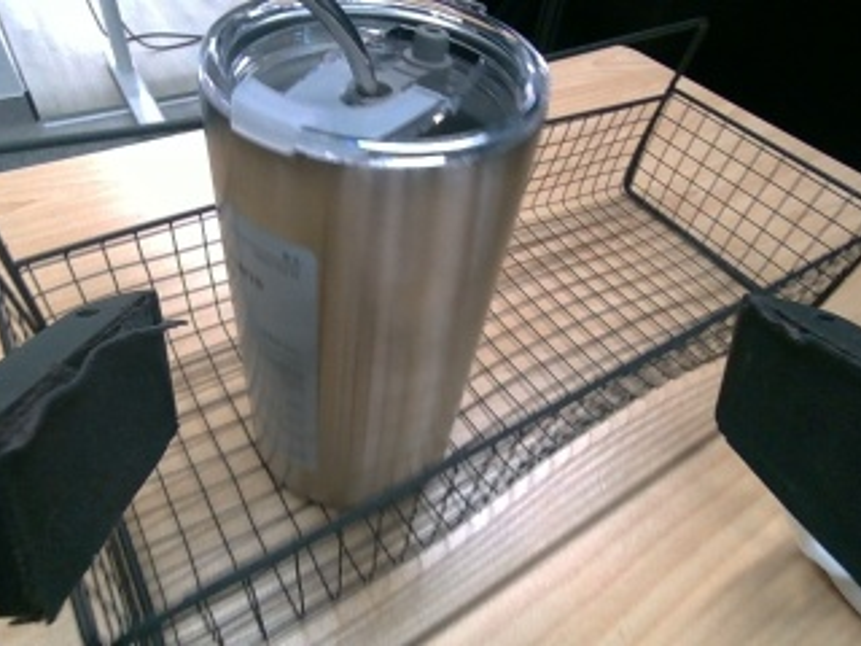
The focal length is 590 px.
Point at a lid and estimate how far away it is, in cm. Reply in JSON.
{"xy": [461, 74], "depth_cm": 15.8}
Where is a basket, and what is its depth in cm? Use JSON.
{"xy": [679, 219], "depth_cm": 39.8}
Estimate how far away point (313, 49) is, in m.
0.155
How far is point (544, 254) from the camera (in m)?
0.358
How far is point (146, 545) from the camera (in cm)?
22.1
